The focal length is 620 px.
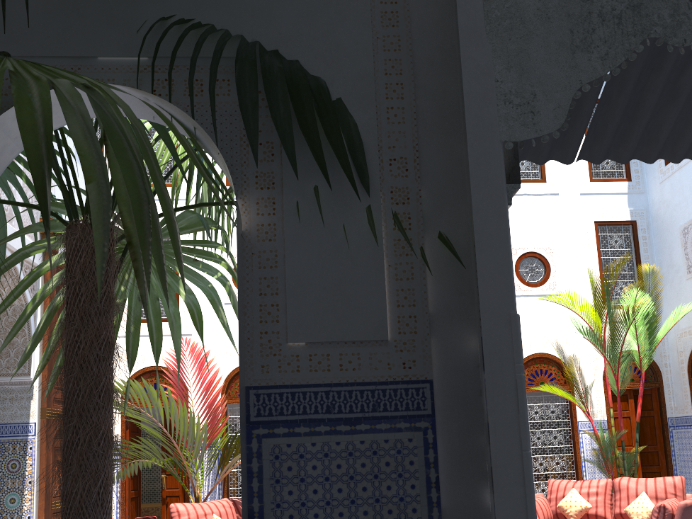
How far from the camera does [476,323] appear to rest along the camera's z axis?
161 cm

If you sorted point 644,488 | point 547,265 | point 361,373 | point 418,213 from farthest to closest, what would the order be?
point 547,265 → point 644,488 → point 418,213 → point 361,373

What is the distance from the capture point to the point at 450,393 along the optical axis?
5.10 ft

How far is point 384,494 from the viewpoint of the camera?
4.77ft

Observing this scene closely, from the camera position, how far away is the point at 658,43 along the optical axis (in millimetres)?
1541

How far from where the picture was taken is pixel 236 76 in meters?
1.65

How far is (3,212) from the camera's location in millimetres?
2596

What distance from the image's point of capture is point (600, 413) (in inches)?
244

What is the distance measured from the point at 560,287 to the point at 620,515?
2.55m

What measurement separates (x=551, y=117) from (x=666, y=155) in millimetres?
1424

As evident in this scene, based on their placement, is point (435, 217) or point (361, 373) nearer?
point (361, 373)

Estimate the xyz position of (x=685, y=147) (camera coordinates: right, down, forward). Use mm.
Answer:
(1347, -435, 2556)

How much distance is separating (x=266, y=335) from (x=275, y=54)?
756mm

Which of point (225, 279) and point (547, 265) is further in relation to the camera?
point (547, 265)

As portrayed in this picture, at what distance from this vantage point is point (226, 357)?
6094 millimetres

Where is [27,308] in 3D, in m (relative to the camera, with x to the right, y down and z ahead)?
(-1.33, 0.20, 2.59)

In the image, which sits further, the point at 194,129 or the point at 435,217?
the point at 435,217

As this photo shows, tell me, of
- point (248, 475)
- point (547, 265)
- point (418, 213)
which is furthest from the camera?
point (547, 265)

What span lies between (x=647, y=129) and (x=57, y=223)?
234 cm

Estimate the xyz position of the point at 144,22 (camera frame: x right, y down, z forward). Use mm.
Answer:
(-536, -623, 1778)

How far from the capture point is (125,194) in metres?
1.36

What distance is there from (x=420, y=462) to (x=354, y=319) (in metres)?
0.40

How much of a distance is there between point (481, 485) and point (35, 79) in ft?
4.35
